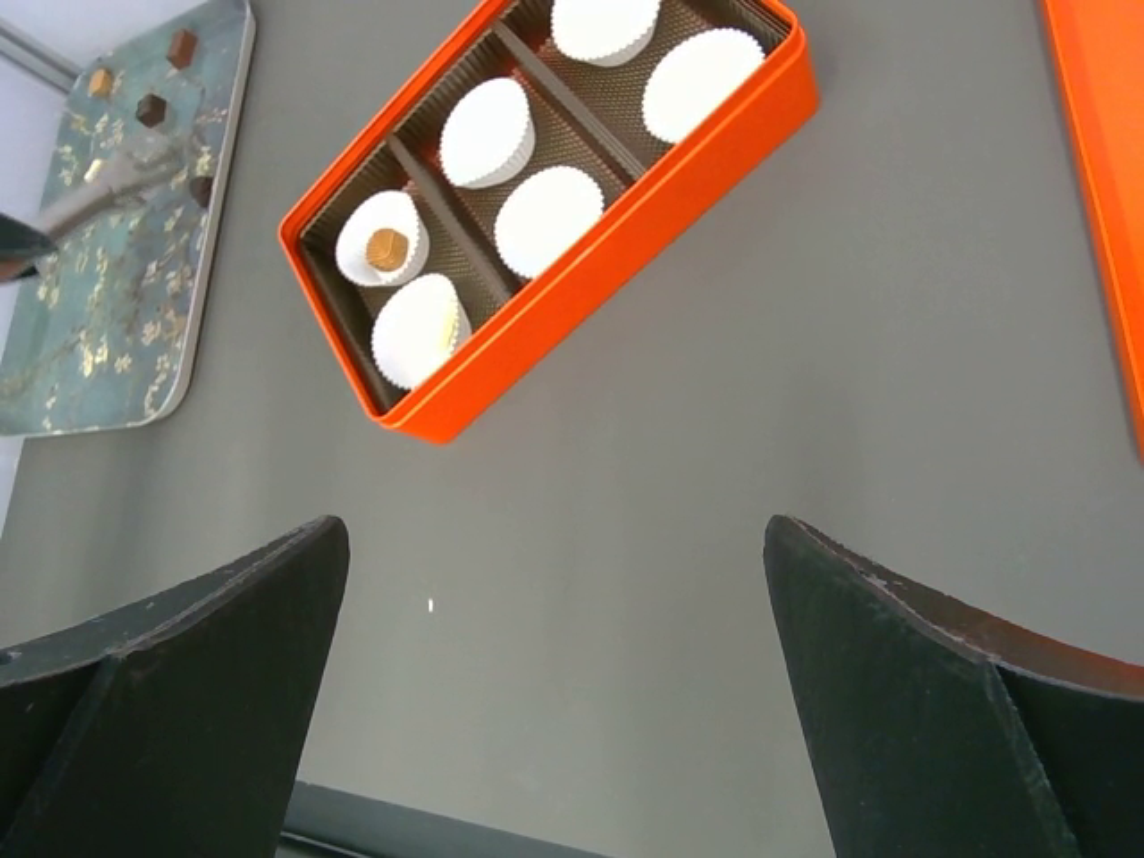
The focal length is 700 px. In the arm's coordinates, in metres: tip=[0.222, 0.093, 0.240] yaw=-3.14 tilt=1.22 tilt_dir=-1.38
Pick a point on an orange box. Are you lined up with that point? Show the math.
Orange box: at (656, 188)
Spot straight below the gripper: (775, 600)
Offset right in the picture ≈ -0.034 m
Offset up in the picture ≈ 0.211 m
Picture right, in the arm's axes = (cos(yaw), sin(yaw)) = (cos(-3.14), sin(-3.14)) = (-1.000, -0.002)
Picture up, in the arm's axes = (-sin(yaw), cos(yaw)) = (0.002, -1.000)
Move = offset right × picture right + offset up × picture up = -0.034 × (-1.000, -0.002) + 0.211 × (0.002, -1.000) = (0.034, -0.211) m
Goal = tip + move = (0.222, 0.093) + (0.034, -0.211) = (0.256, -0.118) m
Distance to move = √(0.034² + (-0.211)²) = 0.214 m
Lined up (within 0.02 m)? 0.214 ≥ 0.02, so no
